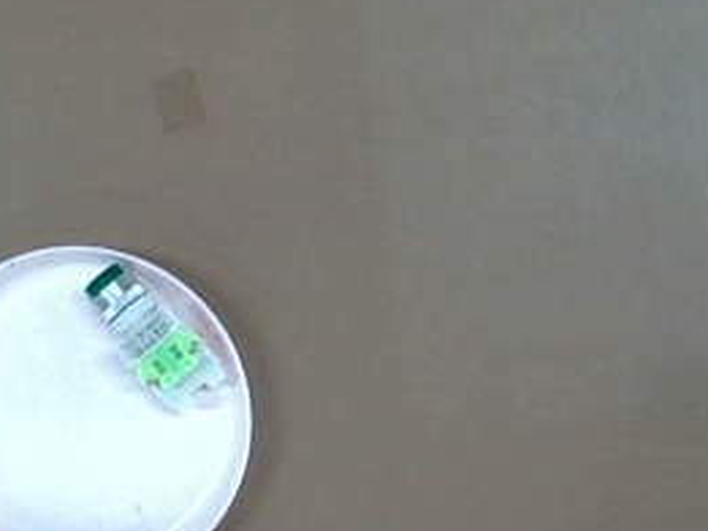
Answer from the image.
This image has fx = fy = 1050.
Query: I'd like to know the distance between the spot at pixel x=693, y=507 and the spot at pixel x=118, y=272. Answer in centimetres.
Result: About 33.3 cm
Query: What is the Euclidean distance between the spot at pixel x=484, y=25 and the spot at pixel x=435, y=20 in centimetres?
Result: About 2.5 cm
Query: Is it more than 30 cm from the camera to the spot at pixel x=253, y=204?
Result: Yes
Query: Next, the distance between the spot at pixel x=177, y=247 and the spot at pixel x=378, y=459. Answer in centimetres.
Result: About 15.8 cm
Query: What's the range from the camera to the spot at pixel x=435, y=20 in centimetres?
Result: About 57.2 cm
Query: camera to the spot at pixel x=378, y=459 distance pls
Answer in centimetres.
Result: About 56.7 cm
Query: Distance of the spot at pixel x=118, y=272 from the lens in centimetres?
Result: About 54.3 cm
